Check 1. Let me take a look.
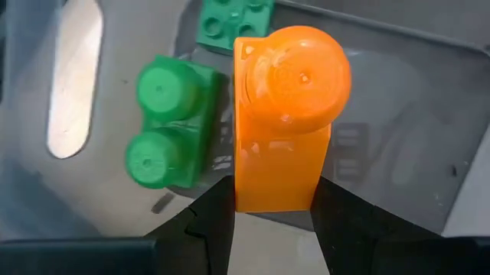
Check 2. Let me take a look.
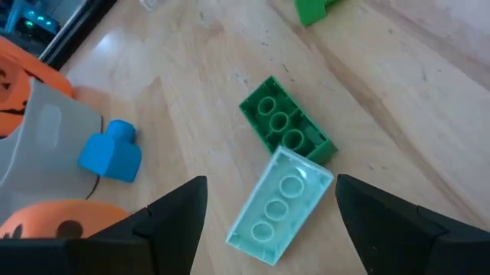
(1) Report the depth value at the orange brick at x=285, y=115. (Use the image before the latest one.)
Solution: It's roughly 0.063 m from the lens.
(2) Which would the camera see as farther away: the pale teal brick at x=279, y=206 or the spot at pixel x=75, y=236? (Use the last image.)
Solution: The spot at pixel x=75, y=236 is deeper.
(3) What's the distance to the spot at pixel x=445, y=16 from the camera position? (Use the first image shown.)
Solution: 0.123 m or so.
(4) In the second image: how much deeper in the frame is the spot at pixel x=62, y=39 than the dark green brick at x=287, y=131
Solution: About 0.358 m.
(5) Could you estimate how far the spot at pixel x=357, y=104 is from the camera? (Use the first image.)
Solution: Its depth is about 0.134 m.
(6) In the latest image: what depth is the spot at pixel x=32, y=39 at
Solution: Roughly 3.651 m.
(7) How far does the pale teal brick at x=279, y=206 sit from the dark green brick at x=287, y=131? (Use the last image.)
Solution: 0.044 m or so.
